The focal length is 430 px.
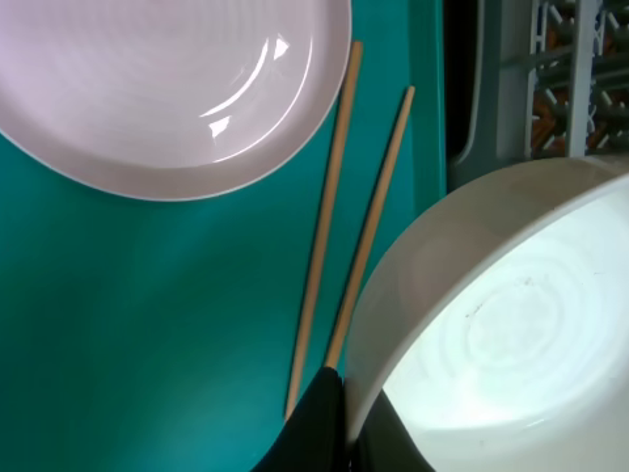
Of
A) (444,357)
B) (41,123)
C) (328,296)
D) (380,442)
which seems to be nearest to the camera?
(380,442)

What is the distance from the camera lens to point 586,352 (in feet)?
0.393

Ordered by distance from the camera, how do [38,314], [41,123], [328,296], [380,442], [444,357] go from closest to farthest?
[380,442] < [444,357] < [41,123] < [38,314] < [328,296]

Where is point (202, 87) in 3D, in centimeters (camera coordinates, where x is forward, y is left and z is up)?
(22.9, 5.9, 7.8)

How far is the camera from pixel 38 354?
0.766 ft

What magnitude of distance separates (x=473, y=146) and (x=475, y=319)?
0.544 ft

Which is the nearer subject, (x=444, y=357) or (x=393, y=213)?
(x=444, y=357)

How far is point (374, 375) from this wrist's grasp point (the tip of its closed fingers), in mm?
28

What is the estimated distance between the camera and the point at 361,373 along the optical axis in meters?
0.076

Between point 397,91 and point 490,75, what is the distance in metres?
0.056

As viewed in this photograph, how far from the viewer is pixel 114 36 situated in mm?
215

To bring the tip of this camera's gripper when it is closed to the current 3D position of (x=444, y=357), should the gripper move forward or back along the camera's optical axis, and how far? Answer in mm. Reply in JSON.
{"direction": "forward", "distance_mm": 21}

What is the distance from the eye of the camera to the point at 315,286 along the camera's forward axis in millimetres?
267

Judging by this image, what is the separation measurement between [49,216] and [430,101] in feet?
0.727

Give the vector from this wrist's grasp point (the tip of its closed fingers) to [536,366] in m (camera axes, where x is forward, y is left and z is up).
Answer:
(0.026, -0.060, -0.005)

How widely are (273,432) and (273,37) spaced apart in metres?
0.240

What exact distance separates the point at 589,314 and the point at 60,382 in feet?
0.835

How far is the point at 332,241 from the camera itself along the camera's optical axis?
26.6cm

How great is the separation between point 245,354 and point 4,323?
12.5cm

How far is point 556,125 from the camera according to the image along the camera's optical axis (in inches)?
11.23

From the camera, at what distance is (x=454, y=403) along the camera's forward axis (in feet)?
0.403

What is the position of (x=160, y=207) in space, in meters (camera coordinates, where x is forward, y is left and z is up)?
(0.237, 0.083, 0.015)

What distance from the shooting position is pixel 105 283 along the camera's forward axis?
0.775ft

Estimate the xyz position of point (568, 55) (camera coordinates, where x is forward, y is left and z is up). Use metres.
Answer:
(0.191, -0.119, 0.085)

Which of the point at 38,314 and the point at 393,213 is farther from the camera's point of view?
the point at 393,213

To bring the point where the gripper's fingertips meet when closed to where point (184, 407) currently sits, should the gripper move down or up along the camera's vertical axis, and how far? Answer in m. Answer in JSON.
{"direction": "down", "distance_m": 0.068}
